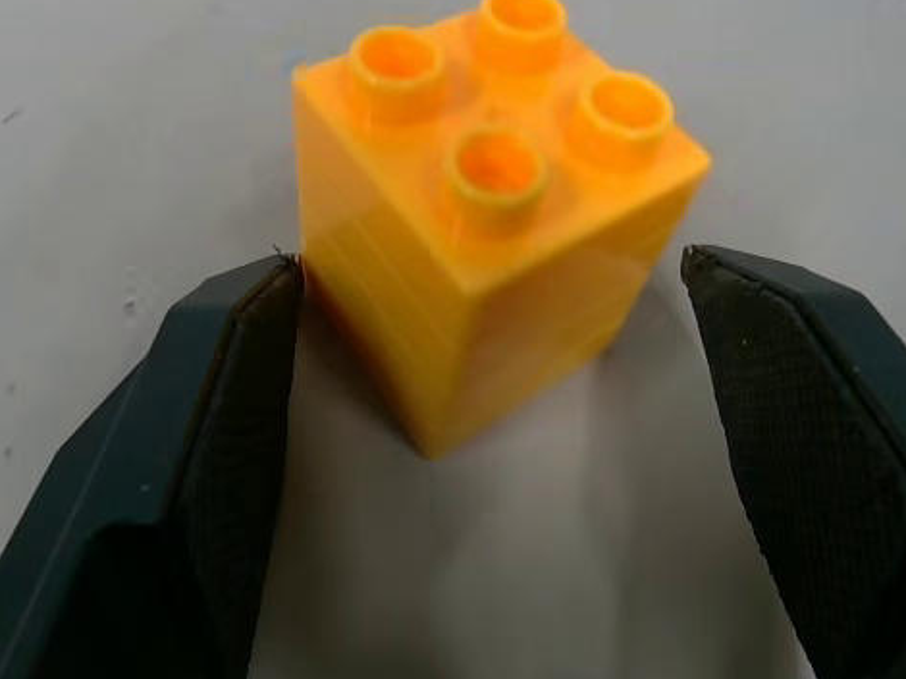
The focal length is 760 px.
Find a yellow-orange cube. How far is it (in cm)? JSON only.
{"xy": [496, 182], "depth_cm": 7.5}
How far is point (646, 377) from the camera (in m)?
0.107
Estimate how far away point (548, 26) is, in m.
0.087
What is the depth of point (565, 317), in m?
0.087
